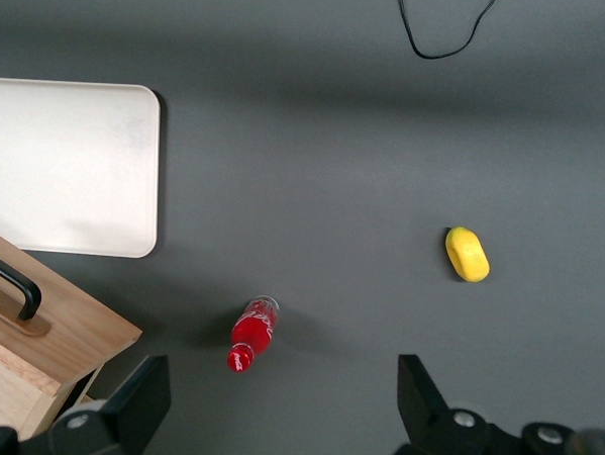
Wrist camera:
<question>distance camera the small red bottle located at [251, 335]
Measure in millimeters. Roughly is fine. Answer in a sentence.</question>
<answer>The camera is 490 mm from the small red bottle located at [251, 335].</answer>
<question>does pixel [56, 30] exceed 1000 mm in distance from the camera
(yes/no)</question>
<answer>no</answer>
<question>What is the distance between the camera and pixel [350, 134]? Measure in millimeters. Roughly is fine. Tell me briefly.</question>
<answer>Roughly 598 mm from the viewpoint.</answer>
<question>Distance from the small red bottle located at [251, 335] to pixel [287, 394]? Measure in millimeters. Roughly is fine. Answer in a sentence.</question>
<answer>That's roughly 212 mm.</answer>
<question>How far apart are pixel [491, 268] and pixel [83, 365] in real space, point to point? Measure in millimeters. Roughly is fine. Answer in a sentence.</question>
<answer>I'd say 563 mm.</answer>
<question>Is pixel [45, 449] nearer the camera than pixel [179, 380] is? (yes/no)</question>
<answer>yes</answer>
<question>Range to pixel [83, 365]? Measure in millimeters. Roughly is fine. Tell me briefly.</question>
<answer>Roughly 365 mm from the viewpoint.</answer>
